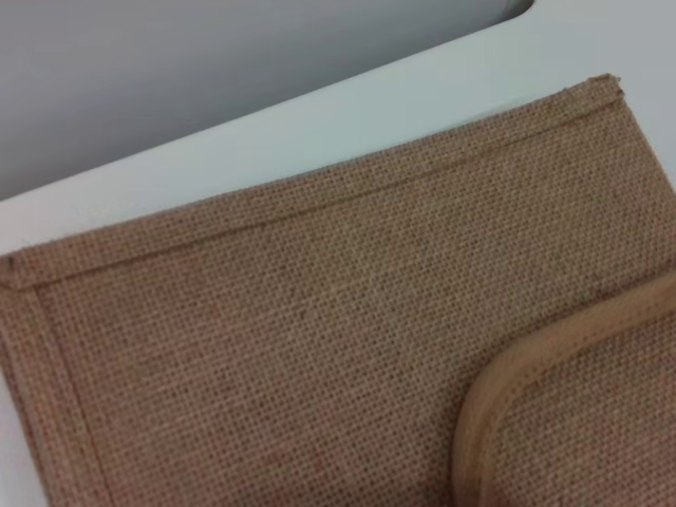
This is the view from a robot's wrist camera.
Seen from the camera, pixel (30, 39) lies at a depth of 230 millimeters.
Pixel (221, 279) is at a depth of 217 millimeters.
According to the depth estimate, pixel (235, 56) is 283 millimeters from the camera.
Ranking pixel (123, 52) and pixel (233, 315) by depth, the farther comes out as pixel (123, 52).
